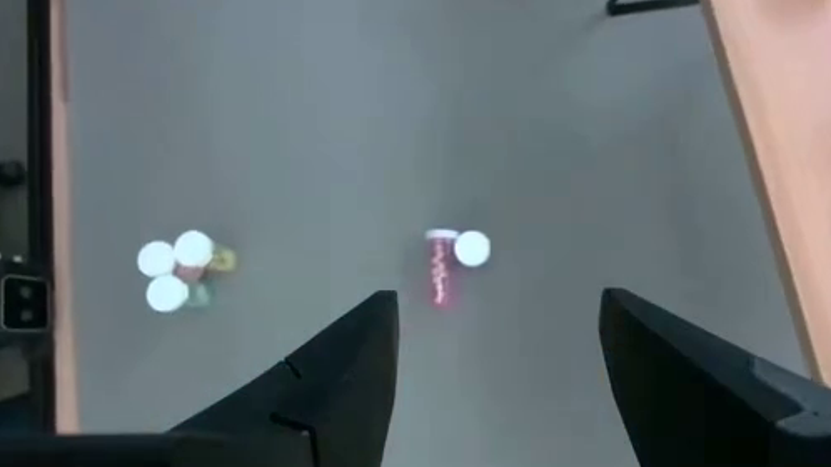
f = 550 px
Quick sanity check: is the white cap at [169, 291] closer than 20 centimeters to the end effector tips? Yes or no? no
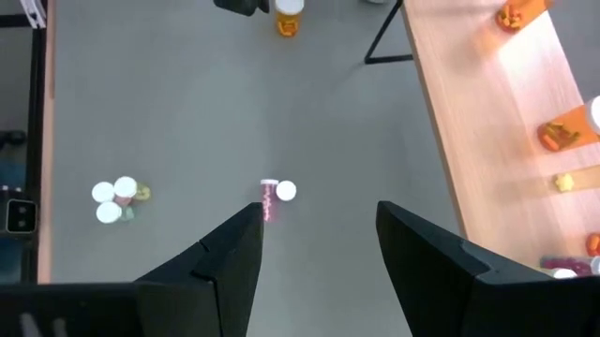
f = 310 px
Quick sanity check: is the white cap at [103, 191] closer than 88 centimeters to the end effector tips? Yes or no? yes
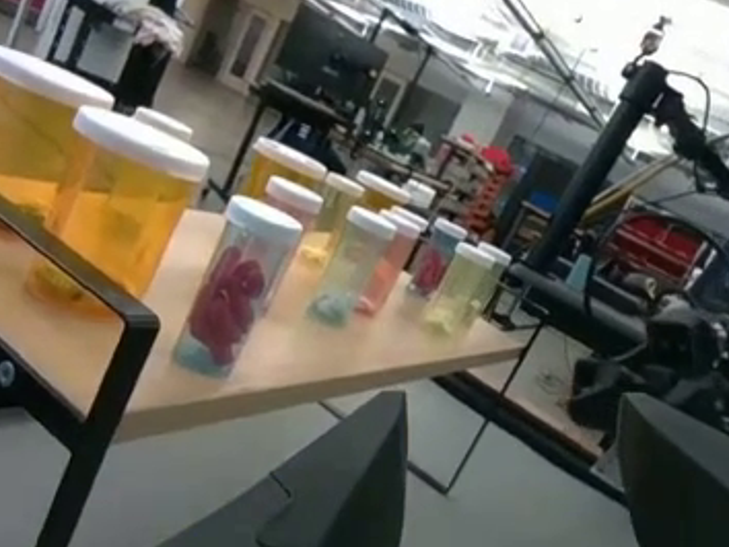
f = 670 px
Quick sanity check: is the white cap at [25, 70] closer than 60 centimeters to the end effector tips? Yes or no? yes
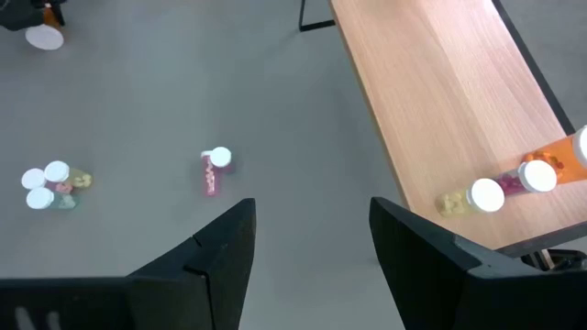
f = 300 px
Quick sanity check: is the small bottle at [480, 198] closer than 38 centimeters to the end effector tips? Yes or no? yes
